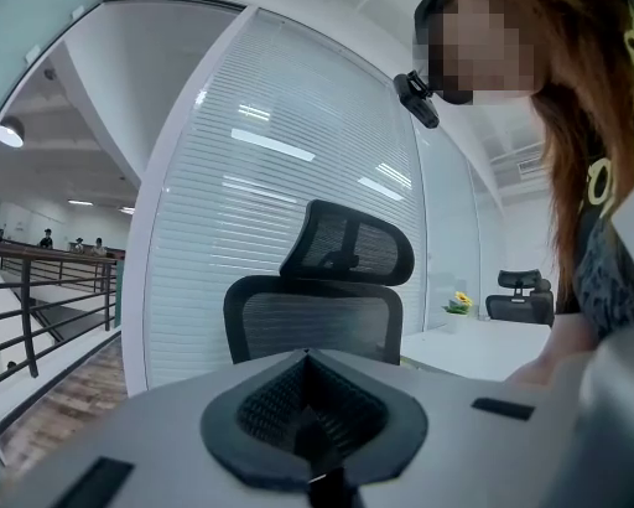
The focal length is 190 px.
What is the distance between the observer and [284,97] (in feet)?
1.78

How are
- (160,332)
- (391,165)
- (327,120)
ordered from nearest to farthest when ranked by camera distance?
(160,332) → (327,120) → (391,165)

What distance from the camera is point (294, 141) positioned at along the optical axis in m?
0.54

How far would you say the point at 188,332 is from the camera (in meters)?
0.35

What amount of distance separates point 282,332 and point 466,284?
139.4 centimetres

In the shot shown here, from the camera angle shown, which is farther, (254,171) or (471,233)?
(471,233)

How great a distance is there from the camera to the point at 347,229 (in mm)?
408

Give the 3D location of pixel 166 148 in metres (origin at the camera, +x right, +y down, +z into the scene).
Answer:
(-0.368, -0.265, 0.342)

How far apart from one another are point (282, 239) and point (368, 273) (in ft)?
0.79

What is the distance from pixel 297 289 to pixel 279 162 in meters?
0.37

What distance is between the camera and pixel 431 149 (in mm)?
1062

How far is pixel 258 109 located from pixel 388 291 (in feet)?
2.35

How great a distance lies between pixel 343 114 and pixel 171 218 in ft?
2.46

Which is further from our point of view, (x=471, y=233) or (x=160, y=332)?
(x=471, y=233)

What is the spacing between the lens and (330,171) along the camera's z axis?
0.60 metres

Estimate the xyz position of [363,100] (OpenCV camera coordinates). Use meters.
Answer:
(0.241, -0.754, 0.762)

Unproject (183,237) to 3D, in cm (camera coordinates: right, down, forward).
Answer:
(-30.5, -3.9, 36.8)

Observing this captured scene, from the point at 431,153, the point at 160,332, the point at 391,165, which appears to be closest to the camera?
the point at 160,332

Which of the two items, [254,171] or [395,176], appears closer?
[254,171]

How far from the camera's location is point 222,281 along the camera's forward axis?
15.96 inches

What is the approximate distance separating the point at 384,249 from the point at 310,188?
28.7 centimetres

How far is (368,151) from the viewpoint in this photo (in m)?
0.72

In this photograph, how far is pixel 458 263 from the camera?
1096mm
